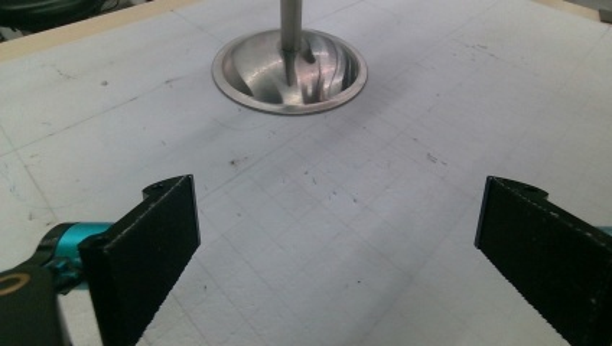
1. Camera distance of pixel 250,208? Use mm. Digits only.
201
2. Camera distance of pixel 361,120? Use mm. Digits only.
259
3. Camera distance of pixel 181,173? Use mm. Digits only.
216
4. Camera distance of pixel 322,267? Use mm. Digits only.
178
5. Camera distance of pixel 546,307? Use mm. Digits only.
71
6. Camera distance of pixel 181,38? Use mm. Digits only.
329
